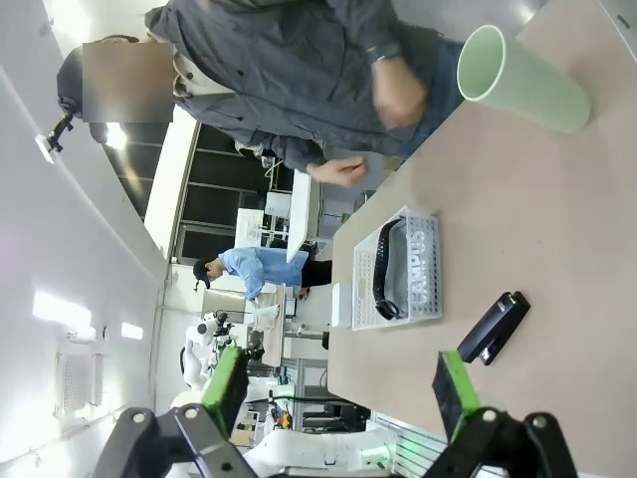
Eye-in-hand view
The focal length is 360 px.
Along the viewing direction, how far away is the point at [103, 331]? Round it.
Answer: 328 centimeters
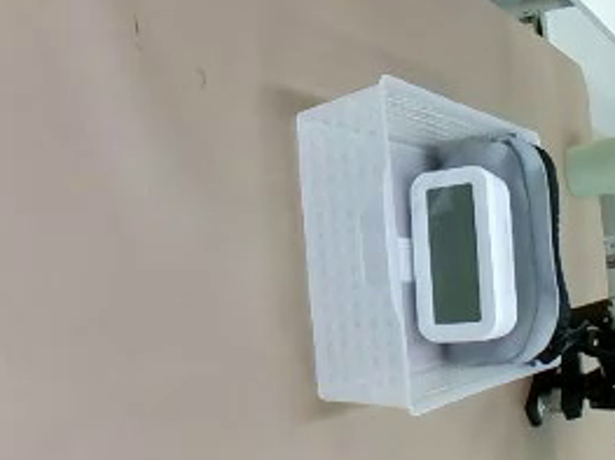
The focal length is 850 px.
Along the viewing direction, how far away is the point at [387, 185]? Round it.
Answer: 51 centimeters
